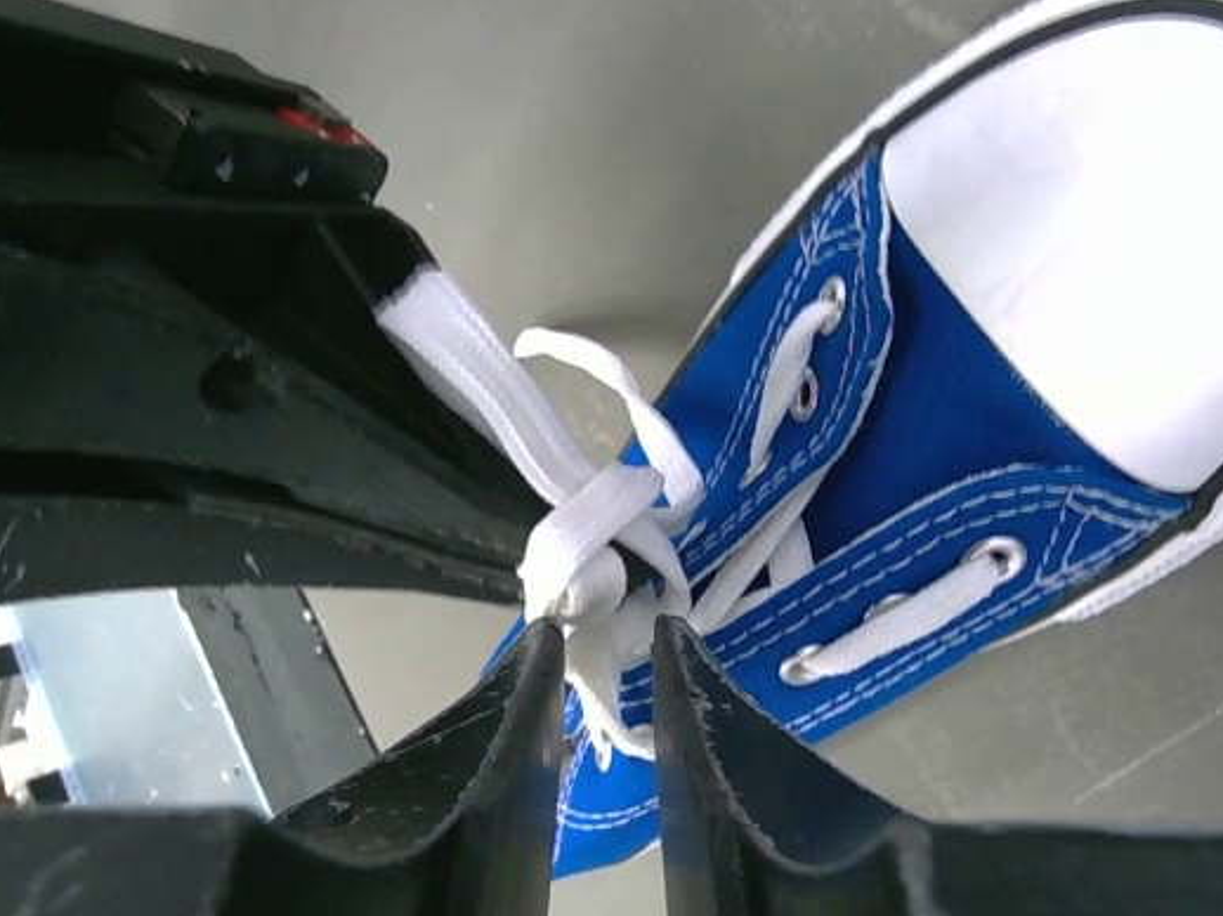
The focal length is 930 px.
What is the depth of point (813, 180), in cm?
16.7
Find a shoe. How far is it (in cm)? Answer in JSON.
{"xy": [1063, 312], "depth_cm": 12.6}
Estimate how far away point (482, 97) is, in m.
0.258
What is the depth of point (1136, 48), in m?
0.116
